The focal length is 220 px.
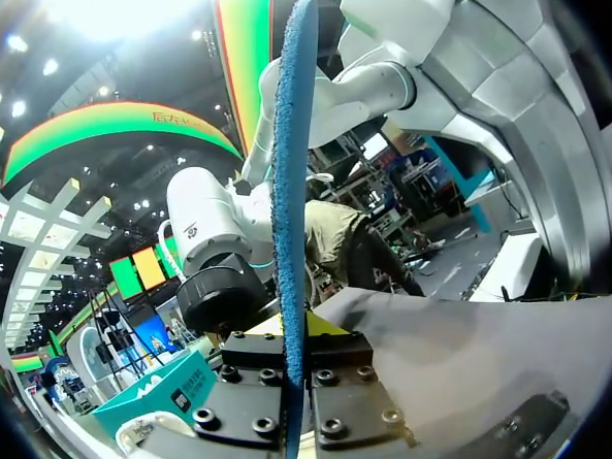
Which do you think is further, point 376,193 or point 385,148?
point 385,148

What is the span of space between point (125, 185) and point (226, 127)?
3.145 m

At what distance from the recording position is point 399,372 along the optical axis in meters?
0.240

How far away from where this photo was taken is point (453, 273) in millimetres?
1702

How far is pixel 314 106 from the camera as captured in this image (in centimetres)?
30.4

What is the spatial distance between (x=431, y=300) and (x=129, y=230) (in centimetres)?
774.0

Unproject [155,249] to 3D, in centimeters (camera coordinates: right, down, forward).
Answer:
(-494.6, 62.1, 592.7)

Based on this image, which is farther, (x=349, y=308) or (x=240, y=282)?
(x=349, y=308)

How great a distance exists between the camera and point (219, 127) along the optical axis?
489.6 centimetres

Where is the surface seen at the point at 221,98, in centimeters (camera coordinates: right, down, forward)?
(-200.5, -311.7, 423.2)

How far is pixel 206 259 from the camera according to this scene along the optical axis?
9.18 inches

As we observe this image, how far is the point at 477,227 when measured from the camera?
2128 mm

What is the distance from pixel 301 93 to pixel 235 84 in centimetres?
499.2

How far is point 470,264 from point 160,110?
5.570 metres

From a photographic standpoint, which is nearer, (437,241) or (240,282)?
(240,282)

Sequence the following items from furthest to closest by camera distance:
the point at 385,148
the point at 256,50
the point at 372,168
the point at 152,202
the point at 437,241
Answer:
the point at 385,148 > the point at 152,202 > the point at 256,50 > the point at 437,241 > the point at 372,168

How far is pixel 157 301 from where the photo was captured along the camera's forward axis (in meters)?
5.505

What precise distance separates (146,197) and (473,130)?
22.381 ft

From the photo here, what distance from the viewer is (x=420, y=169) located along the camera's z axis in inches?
182.85

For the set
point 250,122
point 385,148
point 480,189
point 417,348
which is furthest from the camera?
point 385,148

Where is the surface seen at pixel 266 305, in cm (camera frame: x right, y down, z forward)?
(-3.9, 7.6, 20.6)

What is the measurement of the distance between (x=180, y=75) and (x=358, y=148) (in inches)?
155.29

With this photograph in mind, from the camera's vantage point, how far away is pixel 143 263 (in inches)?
220.81
